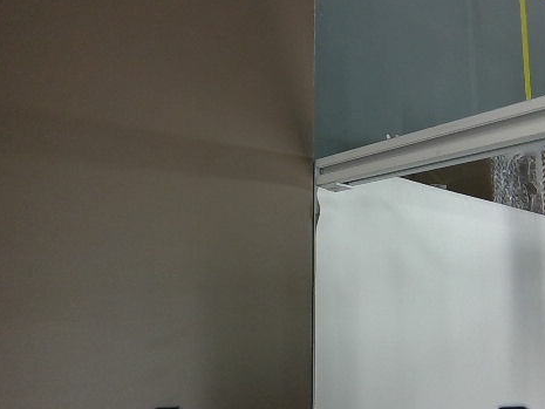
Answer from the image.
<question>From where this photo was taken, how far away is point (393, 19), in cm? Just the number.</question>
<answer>187.8</answer>
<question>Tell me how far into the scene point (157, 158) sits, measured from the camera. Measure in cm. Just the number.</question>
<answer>48.4</answer>
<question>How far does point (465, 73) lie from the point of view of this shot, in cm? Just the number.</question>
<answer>211.4</answer>
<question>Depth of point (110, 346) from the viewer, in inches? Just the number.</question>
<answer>16.8</answer>
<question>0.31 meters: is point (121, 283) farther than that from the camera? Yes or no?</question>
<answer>Yes</answer>
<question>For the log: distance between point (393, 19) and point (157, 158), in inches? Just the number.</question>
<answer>63.2</answer>
